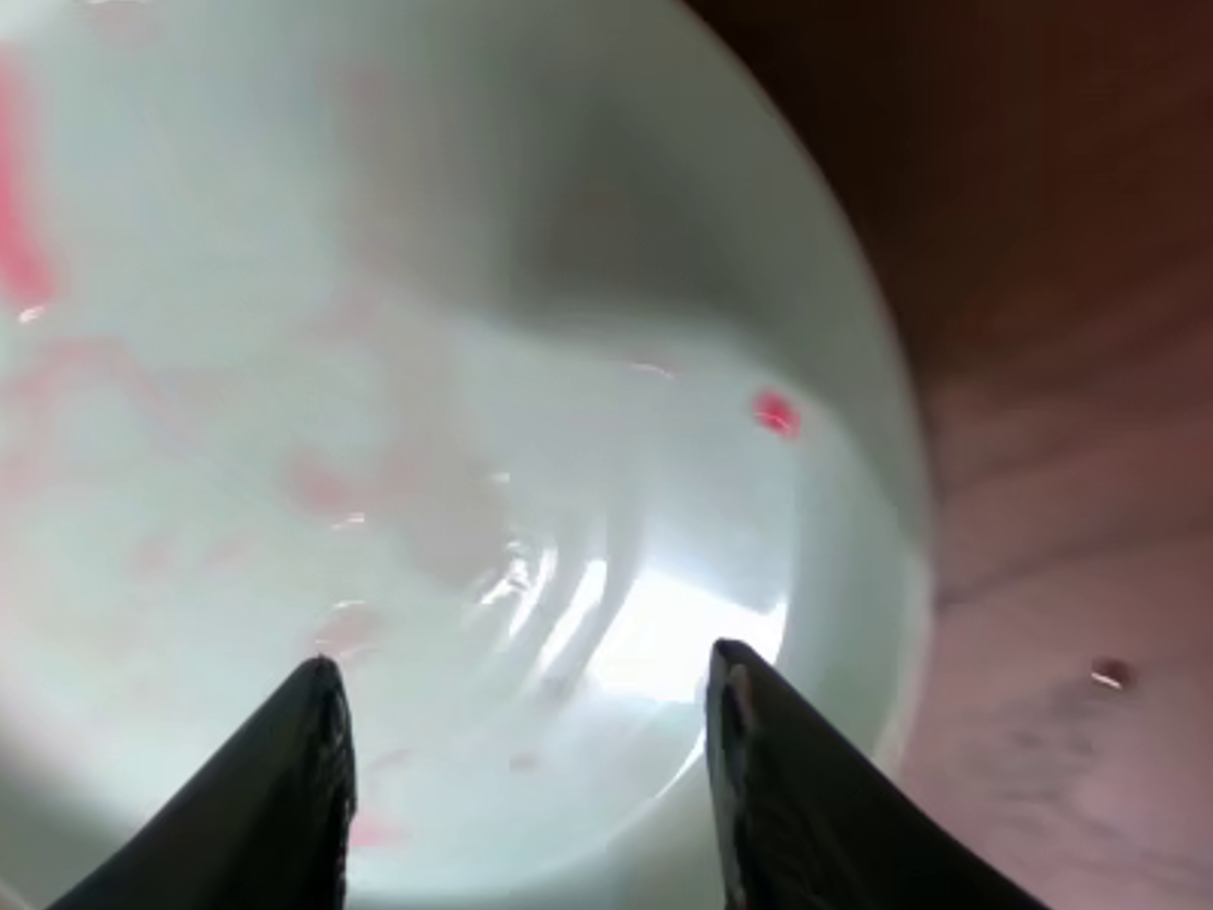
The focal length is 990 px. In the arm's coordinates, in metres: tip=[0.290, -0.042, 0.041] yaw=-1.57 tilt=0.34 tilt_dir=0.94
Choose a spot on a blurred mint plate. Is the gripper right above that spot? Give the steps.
Blurred mint plate: at (301, 344)
Going straight down, the gripper lands at: (600, 530)
Gap right in the image ~ -0.046 m
Gap up in the image ~ 0.026 m
Image right, in the arm's axes = (cos(yaw), sin(yaw)) = (cos(-1.57), sin(-1.57)) = (0.001, -1.000)
Image up, in the arm's axes = (-sin(yaw), cos(yaw)) = (1.000, 0.001)
Move = gap right * image right + gap up * image up = -0.046 * (0.001, -1.000) + 0.026 * (1.000, 0.001) = (0.026, 0.046) m
Target = tip + move = (0.290, -0.042) + (0.026, 0.046) = (0.316, 0.004) m
Distance to move = sqrt(0.026**2 + 0.046**2) = 0.053 m
Lined up (within 0.02 m)? 0.053 >= 0.02, so no
